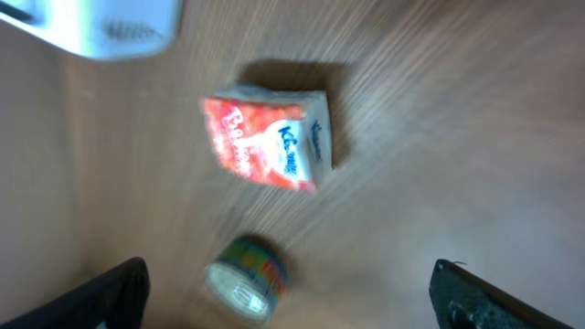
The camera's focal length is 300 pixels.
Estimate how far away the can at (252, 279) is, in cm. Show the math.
Actual size ≈ 6.3 cm
Edges: (222, 252), (277, 301)
Size in the image = √((277 − 222)² + (301 − 252)²) = 74 px
Depth = focal length × actual size ÷ size in the image = 300 × 6.3 ÷ 74 = 25.5 cm
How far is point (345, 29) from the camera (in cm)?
13.8
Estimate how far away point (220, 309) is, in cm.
38.8
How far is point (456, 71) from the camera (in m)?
0.124
